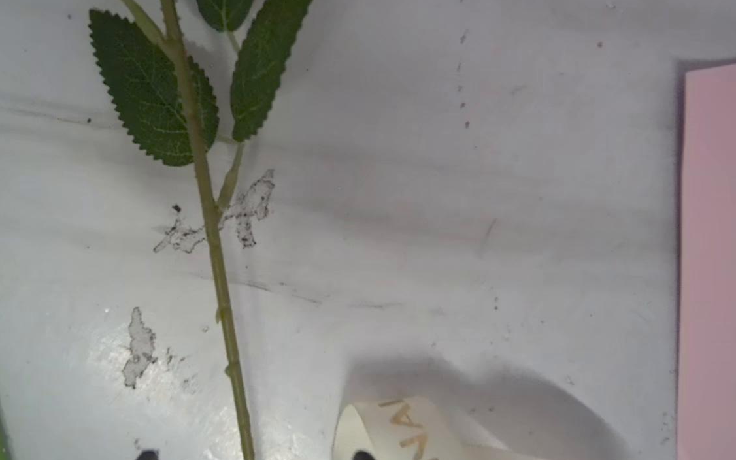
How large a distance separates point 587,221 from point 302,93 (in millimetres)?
103

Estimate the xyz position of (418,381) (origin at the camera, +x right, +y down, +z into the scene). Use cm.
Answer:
(1.6, 5.0, 16.6)

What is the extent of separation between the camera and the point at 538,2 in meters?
0.155

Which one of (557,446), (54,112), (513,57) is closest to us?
(54,112)

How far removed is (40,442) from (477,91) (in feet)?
0.635

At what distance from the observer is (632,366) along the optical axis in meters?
0.181

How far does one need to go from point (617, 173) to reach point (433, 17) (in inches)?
3.04

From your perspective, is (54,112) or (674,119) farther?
(674,119)

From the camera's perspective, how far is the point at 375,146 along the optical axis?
0.151 metres

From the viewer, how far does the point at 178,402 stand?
150mm

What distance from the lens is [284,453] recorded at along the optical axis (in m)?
0.160

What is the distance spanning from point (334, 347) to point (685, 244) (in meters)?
0.120

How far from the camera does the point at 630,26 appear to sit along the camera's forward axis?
0.533 ft

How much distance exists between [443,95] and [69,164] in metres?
0.126

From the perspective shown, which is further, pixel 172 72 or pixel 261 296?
pixel 261 296

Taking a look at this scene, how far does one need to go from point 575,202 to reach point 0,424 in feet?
0.711

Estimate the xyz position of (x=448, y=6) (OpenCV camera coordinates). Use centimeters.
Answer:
(2.3, -6.6, 15.0)

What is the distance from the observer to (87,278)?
13.7 cm

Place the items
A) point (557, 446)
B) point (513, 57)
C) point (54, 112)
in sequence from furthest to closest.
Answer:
1. point (557, 446)
2. point (513, 57)
3. point (54, 112)

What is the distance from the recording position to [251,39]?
5.33 inches

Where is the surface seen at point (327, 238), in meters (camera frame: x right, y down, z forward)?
(-0.015, 0.003, 0.152)

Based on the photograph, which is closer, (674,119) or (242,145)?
(242,145)

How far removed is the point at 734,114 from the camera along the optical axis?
17.3 centimetres
